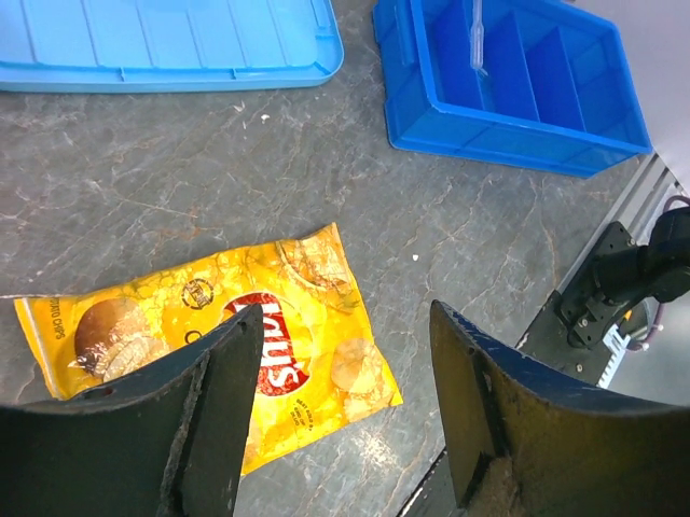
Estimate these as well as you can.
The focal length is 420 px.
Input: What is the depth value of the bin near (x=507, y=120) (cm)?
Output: That's 42.3cm.
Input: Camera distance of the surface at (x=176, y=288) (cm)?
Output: About 31.8cm.
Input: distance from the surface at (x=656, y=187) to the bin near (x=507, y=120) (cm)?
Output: Estimated: 41.9cm.
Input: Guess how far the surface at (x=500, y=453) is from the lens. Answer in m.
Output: Its depth is about 0.081m.
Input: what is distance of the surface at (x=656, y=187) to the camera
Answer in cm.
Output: Approximately 67.4cm.
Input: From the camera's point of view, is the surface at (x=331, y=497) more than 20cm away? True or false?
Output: True.
